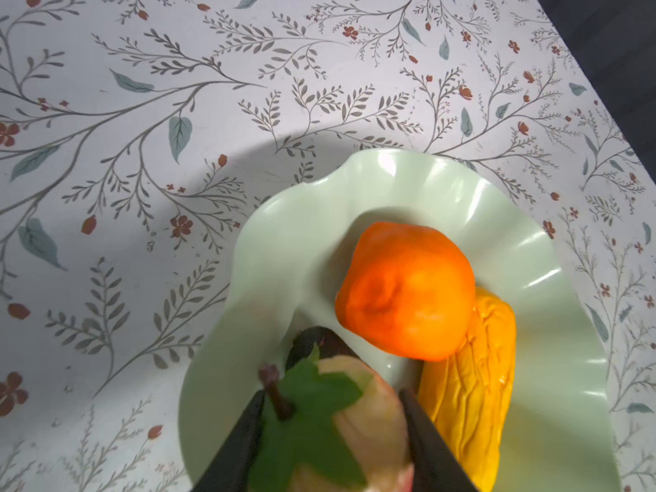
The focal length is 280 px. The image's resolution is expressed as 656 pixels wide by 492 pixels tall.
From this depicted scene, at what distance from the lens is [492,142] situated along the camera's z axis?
27.6 cm

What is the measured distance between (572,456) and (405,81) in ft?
0.924

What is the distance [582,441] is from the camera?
0.499 feet

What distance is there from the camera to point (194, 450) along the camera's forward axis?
10.1cm

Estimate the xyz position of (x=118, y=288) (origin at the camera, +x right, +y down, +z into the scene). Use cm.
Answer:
(-11.8, 2.3, 15.9)

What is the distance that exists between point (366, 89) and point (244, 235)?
0.615ft

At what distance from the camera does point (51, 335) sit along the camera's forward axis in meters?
0.146

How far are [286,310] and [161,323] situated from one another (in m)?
0.071

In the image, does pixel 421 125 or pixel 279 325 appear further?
pixel 421 125

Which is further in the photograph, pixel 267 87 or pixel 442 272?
pixel 267 87

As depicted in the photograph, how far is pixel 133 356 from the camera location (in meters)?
0.154

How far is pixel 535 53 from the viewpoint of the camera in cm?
33.7

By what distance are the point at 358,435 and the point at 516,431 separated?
158 mm

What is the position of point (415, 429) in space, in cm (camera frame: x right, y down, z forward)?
(2.3, 4.5, 7.4)

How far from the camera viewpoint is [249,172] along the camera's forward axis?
19.8 cm

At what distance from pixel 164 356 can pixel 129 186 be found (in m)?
0.098

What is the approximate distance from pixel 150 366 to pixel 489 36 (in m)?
0.433

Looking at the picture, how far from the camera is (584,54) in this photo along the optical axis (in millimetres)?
409

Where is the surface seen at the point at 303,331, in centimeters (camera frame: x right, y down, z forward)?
(-1.4, 4.6, 16.3)

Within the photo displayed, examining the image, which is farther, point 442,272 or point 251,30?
point 251,30

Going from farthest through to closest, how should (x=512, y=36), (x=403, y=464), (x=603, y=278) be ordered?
(x=512, y=36), (x=603, y=278), (x=403, y=464)

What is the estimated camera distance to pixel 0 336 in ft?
0.462

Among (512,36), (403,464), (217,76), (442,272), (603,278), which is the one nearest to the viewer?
(403,464)
